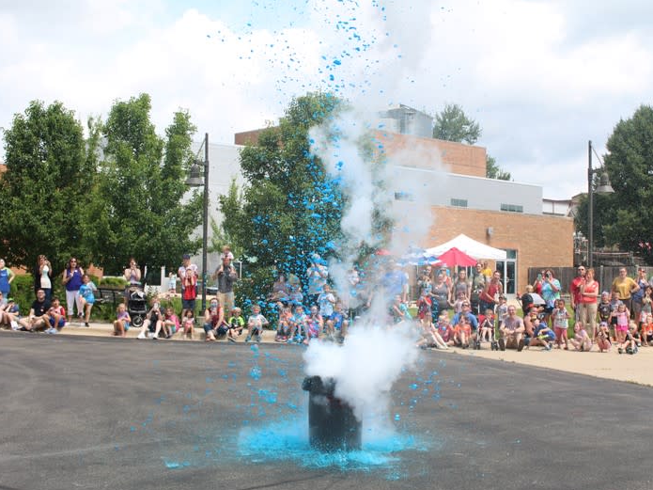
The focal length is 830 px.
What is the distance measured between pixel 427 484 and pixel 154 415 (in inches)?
154

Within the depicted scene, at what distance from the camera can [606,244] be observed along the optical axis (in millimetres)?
61857

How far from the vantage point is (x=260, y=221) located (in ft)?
73.3

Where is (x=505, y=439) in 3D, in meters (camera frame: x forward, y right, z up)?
(8.16, 1.76, -1.92)

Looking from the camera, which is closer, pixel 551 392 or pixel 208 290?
pixel 551 392

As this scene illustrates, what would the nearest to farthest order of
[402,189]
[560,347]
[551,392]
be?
[402,189], [551,392], [560,347]

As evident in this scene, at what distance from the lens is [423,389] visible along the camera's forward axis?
1144cm

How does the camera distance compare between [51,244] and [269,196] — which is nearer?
[269,196]

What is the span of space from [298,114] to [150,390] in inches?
444

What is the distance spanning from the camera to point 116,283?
27692 mm

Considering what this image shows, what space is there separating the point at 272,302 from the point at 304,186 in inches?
150

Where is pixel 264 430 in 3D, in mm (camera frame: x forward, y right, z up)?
(8347, -626, -1868)

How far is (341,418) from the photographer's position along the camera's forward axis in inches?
289

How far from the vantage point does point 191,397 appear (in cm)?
1048

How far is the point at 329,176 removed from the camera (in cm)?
807

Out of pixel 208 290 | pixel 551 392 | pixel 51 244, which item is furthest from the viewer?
pixel 208 290

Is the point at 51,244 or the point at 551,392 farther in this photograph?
the point at 51,244

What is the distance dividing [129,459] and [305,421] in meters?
2.25

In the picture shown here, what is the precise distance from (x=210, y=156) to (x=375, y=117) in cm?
3873

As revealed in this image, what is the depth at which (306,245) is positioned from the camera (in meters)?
8.66

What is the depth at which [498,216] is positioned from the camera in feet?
161

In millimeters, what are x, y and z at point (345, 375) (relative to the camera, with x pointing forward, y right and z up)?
(7308, 166, -1154)

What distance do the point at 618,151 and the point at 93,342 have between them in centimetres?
5185
